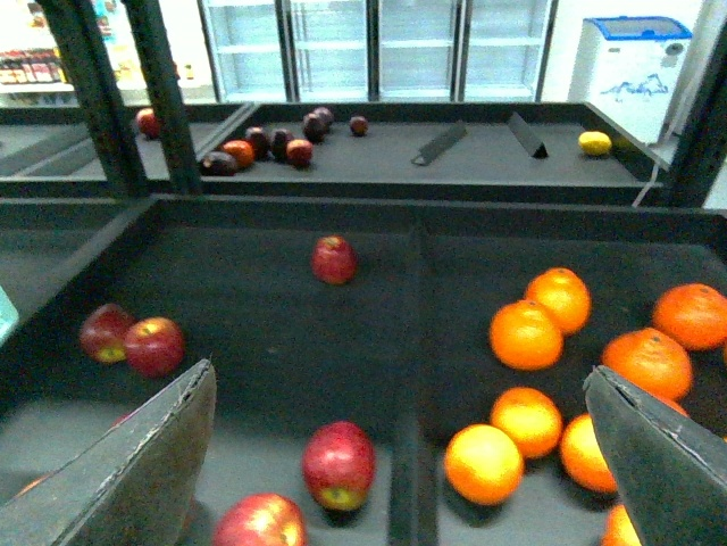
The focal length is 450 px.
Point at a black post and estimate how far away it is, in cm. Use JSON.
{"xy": [72, 19], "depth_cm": 83.5}
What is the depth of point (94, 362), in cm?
67.4
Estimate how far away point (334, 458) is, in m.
0.46
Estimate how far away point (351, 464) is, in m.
0.46
